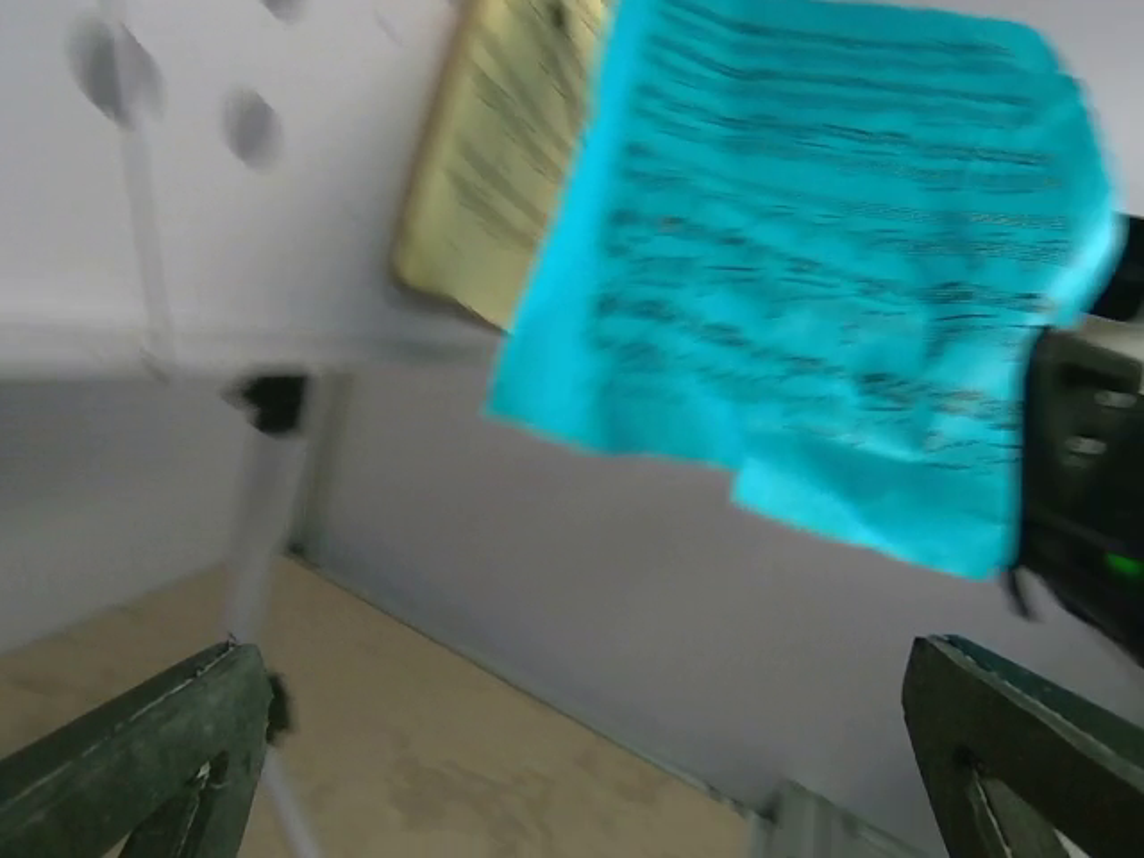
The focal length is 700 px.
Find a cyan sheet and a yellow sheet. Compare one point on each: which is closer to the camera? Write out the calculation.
Cyan sheet: pixel (823, 269), depth ≈ 23.5 cm
Yellow sheet: pixel (492, 161), depth ≈ 32.1 cm
Depths: 23.5 < 32.1
Closer to the camera: cyan sheet
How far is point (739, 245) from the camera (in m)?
0.236
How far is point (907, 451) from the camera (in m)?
0.210
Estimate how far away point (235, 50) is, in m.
0.192
